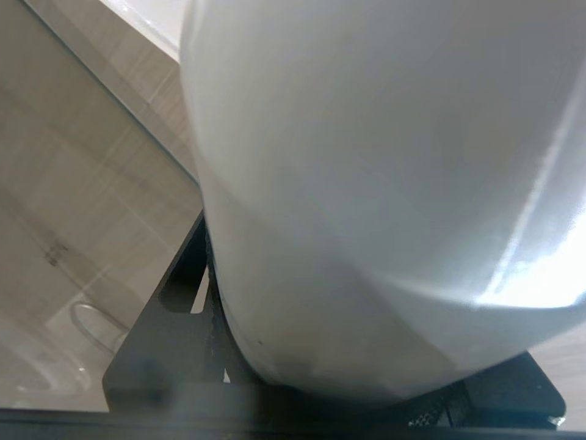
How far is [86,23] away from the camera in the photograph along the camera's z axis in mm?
577

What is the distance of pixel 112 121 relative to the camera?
63.3 cm

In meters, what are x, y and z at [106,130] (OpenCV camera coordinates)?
(-0.312, -0.149, 0.635)

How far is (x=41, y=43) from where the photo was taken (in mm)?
595

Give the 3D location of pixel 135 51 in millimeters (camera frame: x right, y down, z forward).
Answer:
(-242, -258, 583)

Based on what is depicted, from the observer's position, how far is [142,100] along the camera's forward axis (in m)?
0.63

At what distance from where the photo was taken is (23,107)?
2.135ft

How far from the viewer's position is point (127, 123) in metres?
0.63

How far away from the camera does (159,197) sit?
67.7cm

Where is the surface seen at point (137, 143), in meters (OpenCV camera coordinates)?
(-0.262, -0.129, 0.642)

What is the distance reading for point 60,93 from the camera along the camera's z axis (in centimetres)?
62.2

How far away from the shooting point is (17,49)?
0.60 metres
